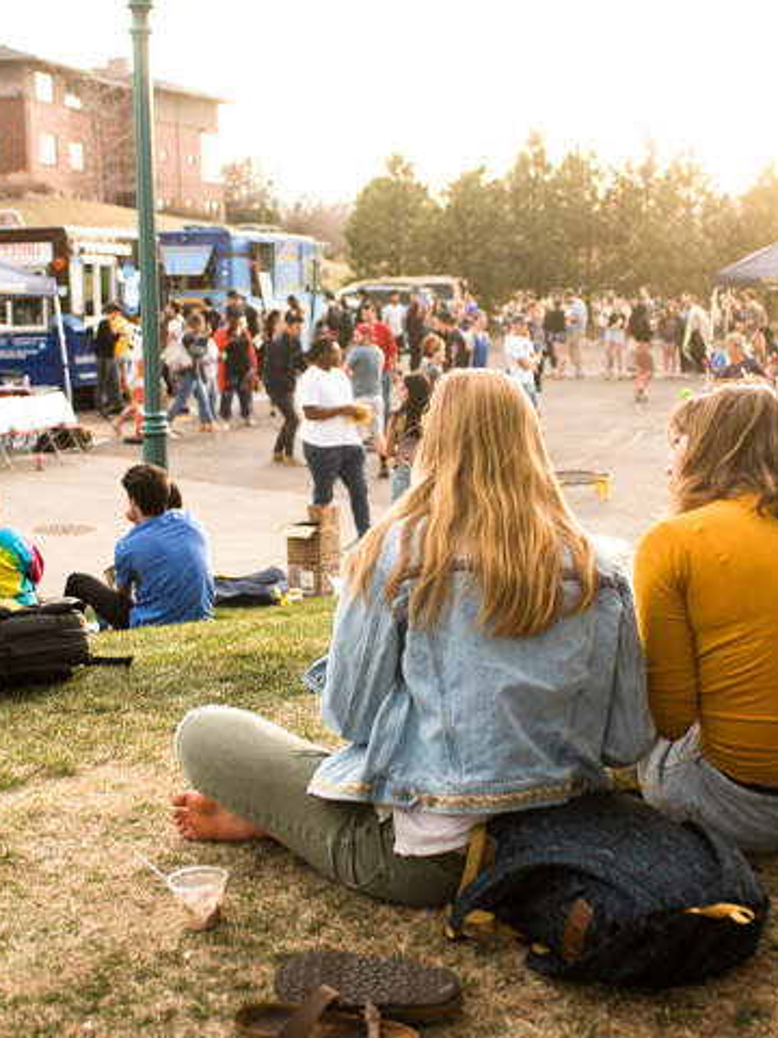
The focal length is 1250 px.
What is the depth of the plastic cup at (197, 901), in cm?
322.7
